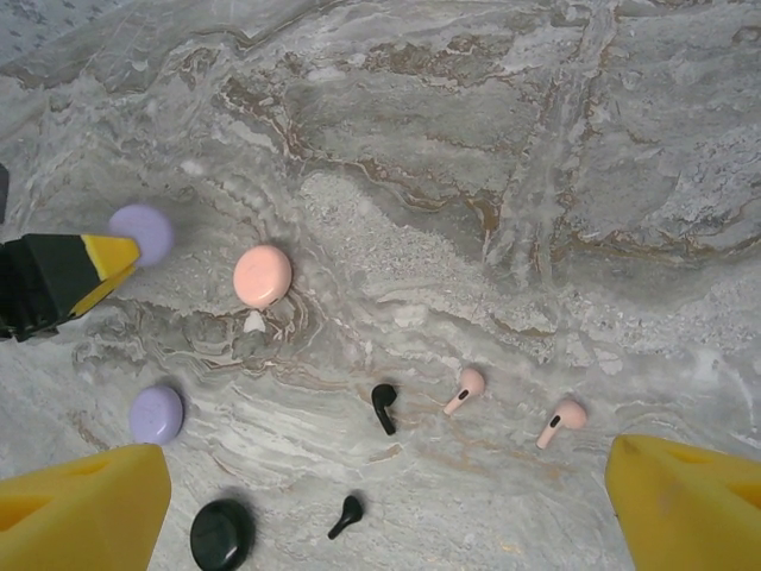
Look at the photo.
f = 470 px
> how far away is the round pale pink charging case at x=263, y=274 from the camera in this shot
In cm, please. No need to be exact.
35 centimetres
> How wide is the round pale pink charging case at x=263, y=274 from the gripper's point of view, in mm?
49 millimetres
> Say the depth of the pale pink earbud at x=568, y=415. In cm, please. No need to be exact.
26 centimetres
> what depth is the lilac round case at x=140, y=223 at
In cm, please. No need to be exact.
34 centimetres
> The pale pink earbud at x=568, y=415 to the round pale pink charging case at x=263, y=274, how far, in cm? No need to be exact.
23 centimetres
